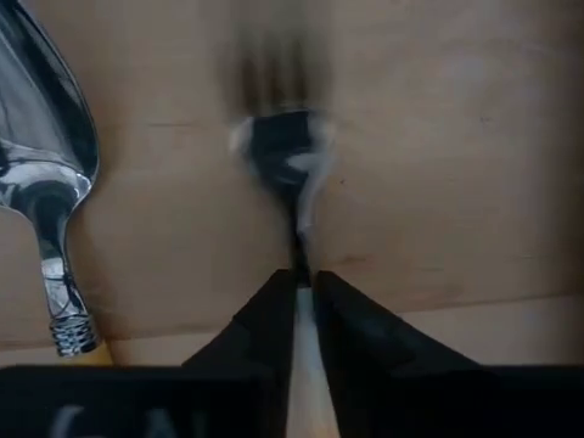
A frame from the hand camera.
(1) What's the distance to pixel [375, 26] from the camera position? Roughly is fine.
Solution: approximately 9 cm
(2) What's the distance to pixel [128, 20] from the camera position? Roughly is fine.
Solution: approximately 9 cm
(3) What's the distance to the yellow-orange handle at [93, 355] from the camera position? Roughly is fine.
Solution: approximately 11 cm
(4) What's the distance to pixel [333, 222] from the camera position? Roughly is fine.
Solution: approximately 11 cm
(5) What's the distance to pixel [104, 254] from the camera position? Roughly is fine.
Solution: approximately 11 cm
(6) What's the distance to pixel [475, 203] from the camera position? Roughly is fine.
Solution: approximately 11 cm
